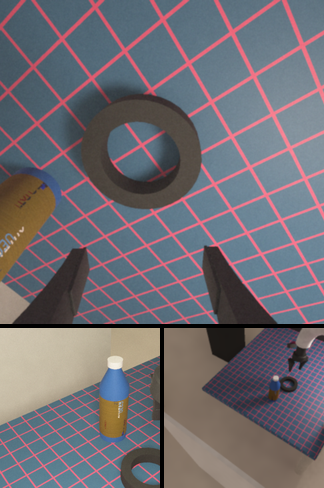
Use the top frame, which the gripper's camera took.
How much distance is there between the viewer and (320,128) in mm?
218

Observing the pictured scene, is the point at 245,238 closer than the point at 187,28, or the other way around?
the point at 187,28

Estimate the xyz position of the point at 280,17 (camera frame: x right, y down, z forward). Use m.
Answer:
(0.089, -0.109, 0.181)

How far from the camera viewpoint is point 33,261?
33.6 cm

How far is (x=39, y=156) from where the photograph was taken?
0.252 metres

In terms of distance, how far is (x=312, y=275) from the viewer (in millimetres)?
303

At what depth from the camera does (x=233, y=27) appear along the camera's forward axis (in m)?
0.186

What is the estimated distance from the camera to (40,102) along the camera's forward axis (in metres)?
0.223

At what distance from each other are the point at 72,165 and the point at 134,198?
80 millimetres

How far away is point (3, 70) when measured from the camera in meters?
0.212

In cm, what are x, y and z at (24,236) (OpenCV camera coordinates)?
(-12.6, 6.8, 20.6)

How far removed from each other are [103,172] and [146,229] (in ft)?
0.340

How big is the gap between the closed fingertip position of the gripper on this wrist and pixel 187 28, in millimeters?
172

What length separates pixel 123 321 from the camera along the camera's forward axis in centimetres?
38.8

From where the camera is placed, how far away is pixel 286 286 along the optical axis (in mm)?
316

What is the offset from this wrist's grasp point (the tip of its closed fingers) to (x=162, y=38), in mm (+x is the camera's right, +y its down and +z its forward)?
(9, -151, 71)

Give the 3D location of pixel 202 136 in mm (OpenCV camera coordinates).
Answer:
(39, -24, 229)

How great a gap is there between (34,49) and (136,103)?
0.350ft

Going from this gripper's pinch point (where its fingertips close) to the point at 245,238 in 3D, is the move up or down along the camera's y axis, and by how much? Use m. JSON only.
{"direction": "down", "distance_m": 0.040}

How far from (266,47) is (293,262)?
0.819 ft

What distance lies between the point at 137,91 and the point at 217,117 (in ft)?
0.253

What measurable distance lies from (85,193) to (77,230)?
6.4 cm
